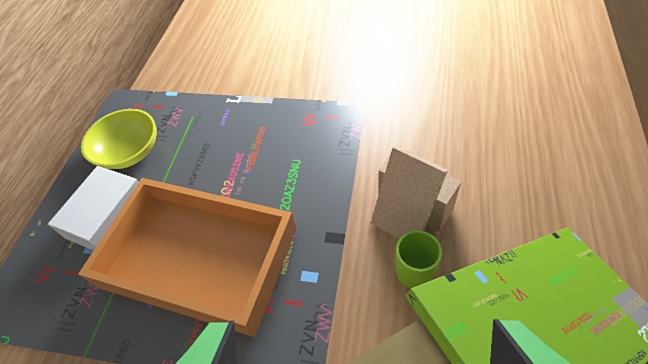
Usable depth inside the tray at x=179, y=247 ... 1.1 in
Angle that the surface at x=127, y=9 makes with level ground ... 90 degrees
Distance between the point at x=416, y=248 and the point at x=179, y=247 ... 10.0 in
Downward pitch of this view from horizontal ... 55 degrees
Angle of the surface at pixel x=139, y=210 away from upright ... 1 degree
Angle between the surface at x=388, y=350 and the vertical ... 90 degrees
